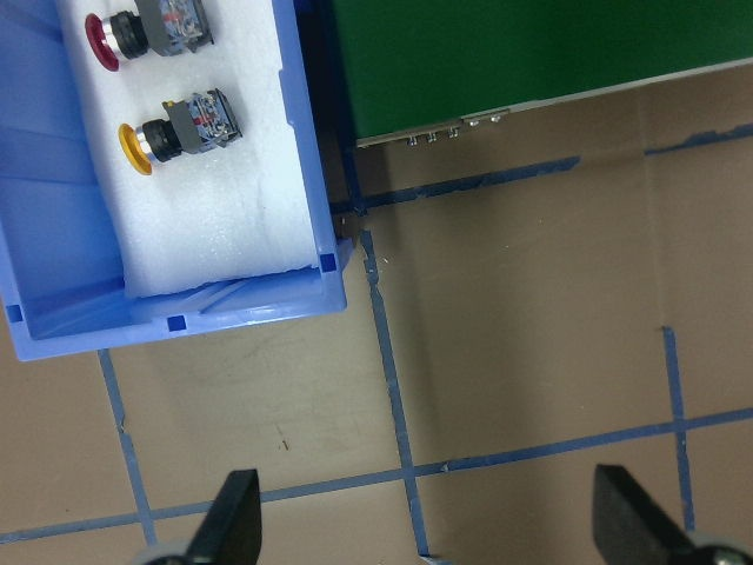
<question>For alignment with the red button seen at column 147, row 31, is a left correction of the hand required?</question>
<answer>yes</answer>
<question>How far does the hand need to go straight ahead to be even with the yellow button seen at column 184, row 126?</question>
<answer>0.247 metres</answer>
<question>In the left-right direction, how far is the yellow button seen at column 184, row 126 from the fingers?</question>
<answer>left: 0.154 metres</answer>
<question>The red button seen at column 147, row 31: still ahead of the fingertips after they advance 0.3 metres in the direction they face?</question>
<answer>no</answer>
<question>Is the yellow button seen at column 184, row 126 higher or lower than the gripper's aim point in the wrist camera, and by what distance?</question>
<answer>up: 0.144 metres</answer>
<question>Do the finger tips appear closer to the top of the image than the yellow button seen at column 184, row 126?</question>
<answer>no</answer>
